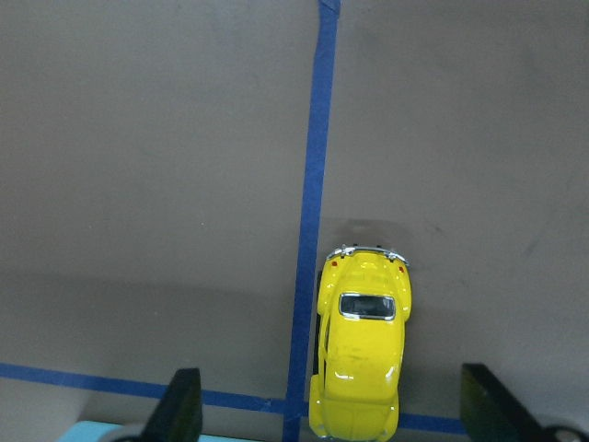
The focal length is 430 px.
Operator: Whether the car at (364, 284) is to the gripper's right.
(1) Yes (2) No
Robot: (1) Yes
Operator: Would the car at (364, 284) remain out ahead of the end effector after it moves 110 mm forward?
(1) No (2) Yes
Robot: (1) No
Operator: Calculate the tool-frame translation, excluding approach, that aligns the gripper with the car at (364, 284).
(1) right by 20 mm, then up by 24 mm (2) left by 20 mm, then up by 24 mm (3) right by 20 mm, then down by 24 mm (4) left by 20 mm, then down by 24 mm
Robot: (1) right by 20 mm, then up by 24 mm
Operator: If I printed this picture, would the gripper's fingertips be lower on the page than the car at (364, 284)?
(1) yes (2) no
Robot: (1) yes
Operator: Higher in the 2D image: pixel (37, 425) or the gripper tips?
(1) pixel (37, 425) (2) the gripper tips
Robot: (2) the gripper tips
